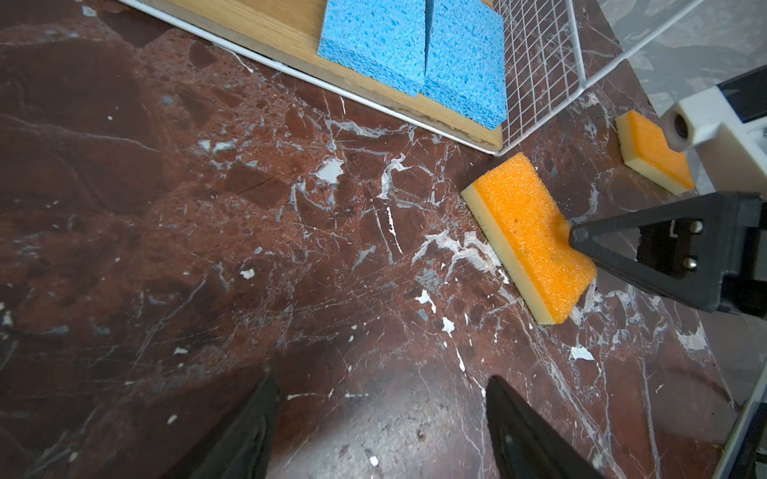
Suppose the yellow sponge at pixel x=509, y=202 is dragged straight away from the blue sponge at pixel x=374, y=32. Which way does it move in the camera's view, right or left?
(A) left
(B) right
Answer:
B
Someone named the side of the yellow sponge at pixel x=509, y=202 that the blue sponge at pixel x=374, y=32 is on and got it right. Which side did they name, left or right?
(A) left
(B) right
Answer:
A
